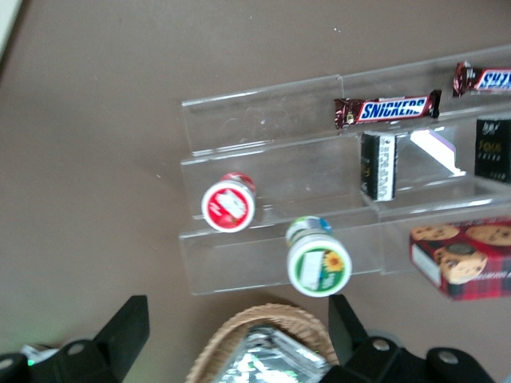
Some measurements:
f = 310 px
Should I tell a person facing the camera to turn to their left from the red-lidded bottle at (227, 203) to find the green gum? Answer in JSON.

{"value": "yes"}

Scanning this photo from bottom to top, which of the red-lidded bottle at (227, 203) or the green gum do you reach last? Answer in JSON.

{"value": "the red-lidded bottle"}

Moving your eyes upward from the bottom of the picture, which do you hit first: the red-lidded bottle at (227, 203) or the green gum? Answer in JSON.

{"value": "the green gum"}

In a copy of this image mirrored left-to-right, is the red-lidded bottle at (227, 203) to the left or right of the green gum? Answer in JSON.

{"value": "right"}

